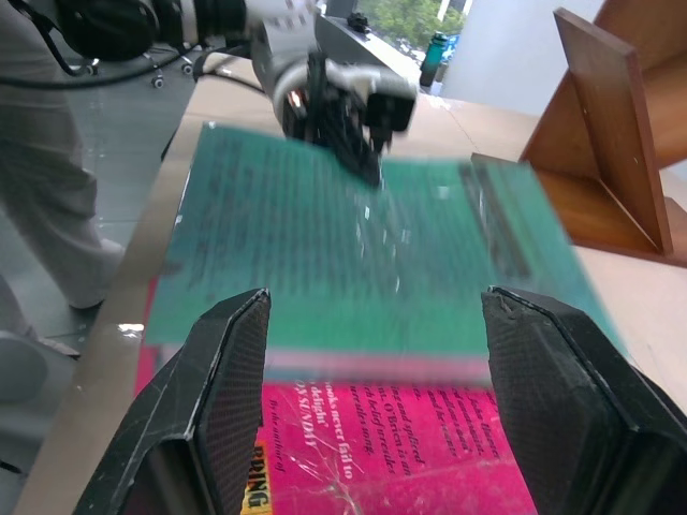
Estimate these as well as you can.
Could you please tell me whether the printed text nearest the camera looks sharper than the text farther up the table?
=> Yes, the nearest text is fairly sharp, while the text farther away is blurred.
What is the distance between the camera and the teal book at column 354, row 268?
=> 22.4 cm
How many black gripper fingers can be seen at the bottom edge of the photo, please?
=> There are two black gripper fingers at the bottom edge.
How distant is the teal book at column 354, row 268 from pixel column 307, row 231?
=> 3.5 cm
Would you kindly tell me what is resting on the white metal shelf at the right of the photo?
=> The shelf-like object at the right is actually brown and looks wooden, not white metal.
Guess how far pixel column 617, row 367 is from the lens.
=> 6.3 cm
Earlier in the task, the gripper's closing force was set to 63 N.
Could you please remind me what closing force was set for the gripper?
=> It was 63 N.
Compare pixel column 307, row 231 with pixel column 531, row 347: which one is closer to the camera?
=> pixel column 531, row 347
